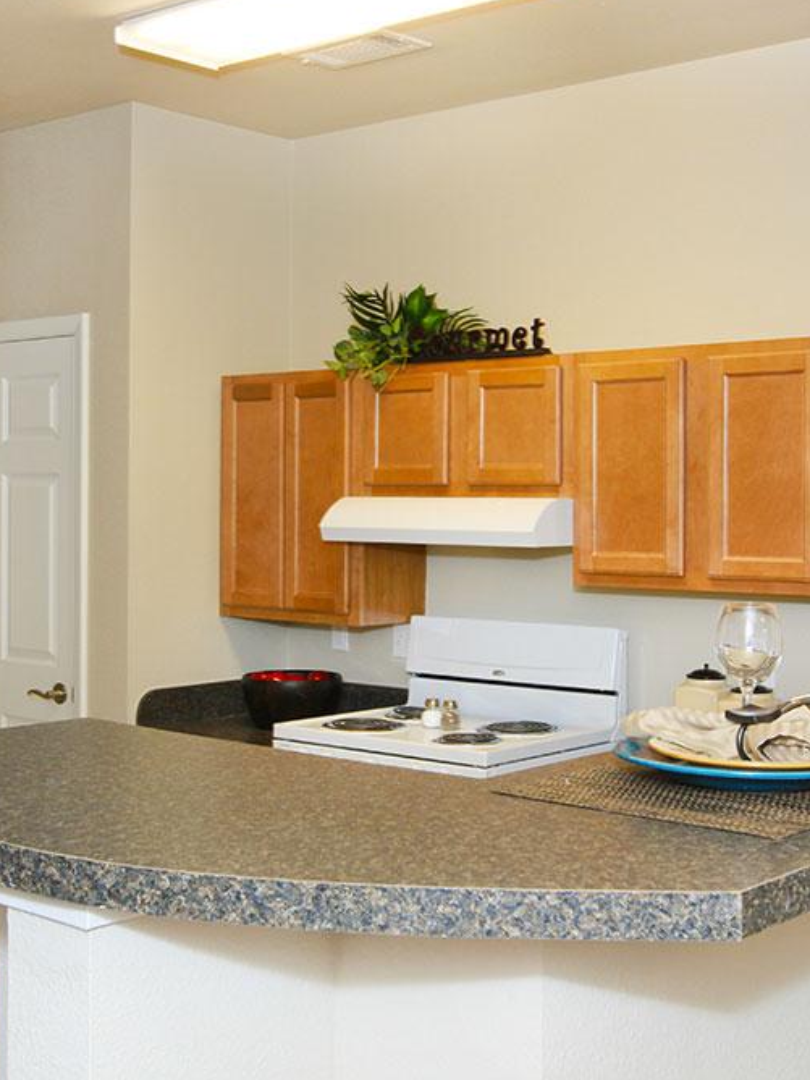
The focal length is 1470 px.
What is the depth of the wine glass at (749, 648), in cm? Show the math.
Edge pixels: (749, 601), (749, 704)
Physical size ≈ 13.7 cm
Size in pixels = 704 - 601 = 103 px
Depth = focal length * physical size / size in pixels = 1470 * 13.7 / 103 = 195.5 cm
